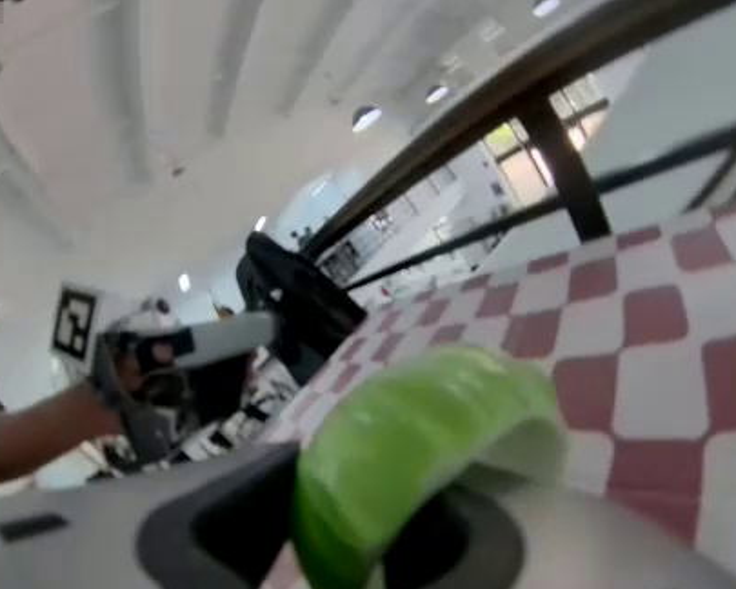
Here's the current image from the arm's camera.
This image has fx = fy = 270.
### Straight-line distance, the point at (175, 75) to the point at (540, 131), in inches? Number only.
156.8

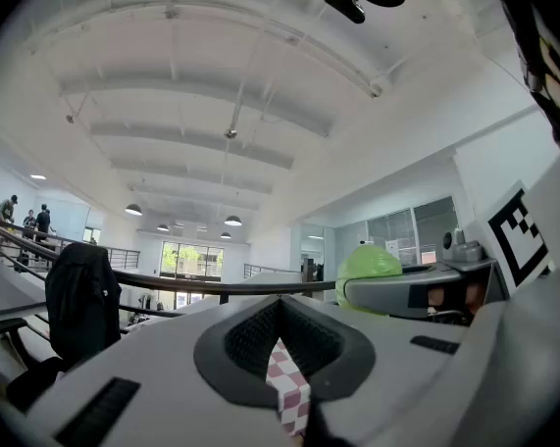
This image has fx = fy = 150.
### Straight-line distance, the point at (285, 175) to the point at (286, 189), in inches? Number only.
20.5

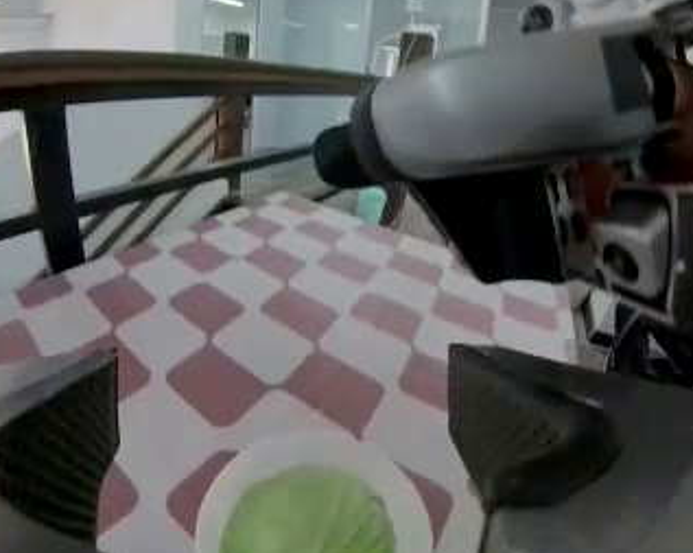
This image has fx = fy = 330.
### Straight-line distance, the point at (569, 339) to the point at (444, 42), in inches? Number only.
143.9

